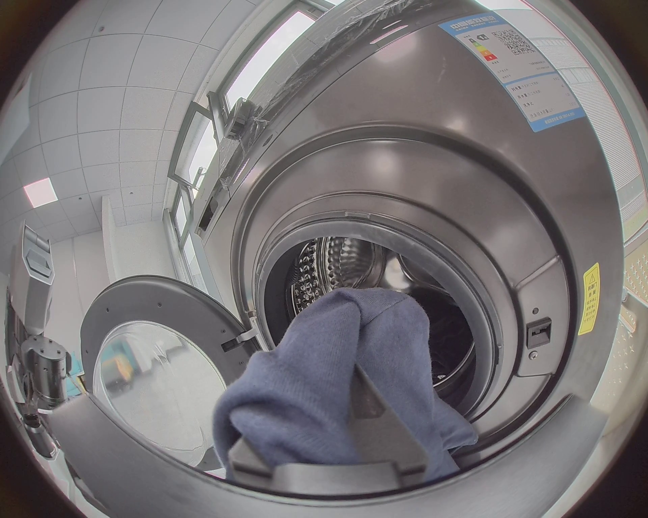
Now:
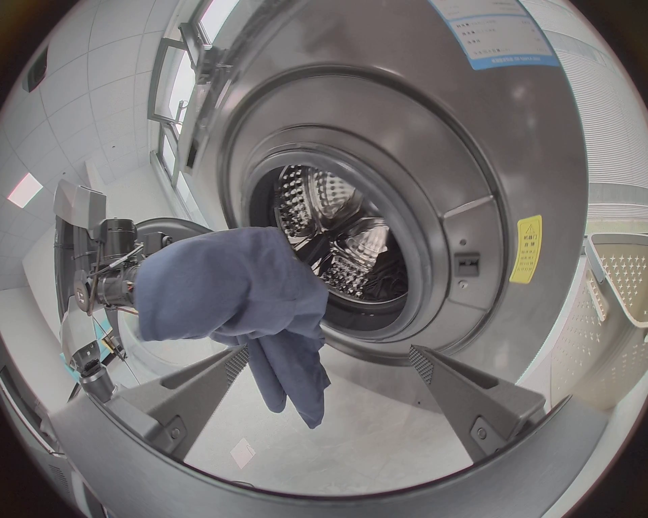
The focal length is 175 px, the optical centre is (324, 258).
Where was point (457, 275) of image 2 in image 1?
[529, 346]
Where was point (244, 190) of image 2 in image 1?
[264, 261]
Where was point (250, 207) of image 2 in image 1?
[267, 281]
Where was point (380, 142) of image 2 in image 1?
[445, 211]
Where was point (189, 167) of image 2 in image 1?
[202, 229]
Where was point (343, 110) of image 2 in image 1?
[400, 175]
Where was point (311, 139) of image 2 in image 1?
[357, 208]
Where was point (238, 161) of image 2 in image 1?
[259, 229]
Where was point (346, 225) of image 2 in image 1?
hidden
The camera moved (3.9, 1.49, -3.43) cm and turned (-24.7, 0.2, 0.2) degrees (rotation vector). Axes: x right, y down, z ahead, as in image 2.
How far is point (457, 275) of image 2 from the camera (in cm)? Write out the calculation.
Match in image 1: (529, 346)
Lens distortion: too large to triangulate
Depth by eye ~ 13.1 cm
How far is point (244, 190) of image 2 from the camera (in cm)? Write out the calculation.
Match in image 1: (264, 261)
Lens distortion: too large to triangulate
Depth by eye ~ 24.8 cm
